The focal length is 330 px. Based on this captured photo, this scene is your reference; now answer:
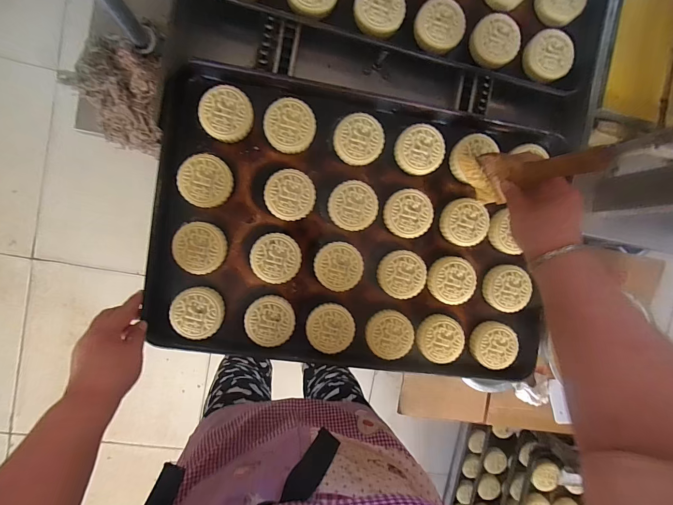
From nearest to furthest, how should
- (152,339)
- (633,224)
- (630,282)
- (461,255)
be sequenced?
(152,339)
(461,255)
(633,224)
(630,282)

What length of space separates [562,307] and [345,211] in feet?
0.944

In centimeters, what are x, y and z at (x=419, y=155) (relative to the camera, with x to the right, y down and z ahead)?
(12.3, -14.3, 49.5)

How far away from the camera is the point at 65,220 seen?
1106 mm

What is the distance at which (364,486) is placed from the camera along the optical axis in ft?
1.205

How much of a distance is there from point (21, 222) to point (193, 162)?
1.010 m

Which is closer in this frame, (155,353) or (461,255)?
(461,255)

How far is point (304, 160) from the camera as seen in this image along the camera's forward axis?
49.9 cm

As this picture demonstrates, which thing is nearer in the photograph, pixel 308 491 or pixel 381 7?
pixel 308 491

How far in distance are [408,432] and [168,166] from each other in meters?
1.305

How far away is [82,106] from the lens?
479 millimetres

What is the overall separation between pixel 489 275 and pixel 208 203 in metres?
0.437

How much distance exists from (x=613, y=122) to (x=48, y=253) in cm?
150.9

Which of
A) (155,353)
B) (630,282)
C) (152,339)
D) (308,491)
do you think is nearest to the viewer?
(308,491)

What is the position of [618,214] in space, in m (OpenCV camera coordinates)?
(0.488, -0.066, 0.579)

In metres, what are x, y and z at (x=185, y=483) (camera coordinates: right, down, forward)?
(-0.196, 0.300, 0.435)

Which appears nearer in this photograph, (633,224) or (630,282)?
(633,224)

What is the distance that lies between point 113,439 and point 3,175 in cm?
92.2

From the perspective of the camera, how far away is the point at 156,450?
45.37 inches

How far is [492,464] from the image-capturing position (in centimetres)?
103.8

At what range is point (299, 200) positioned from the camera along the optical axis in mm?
479

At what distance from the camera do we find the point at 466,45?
515 mm

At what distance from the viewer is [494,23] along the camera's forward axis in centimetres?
49.7
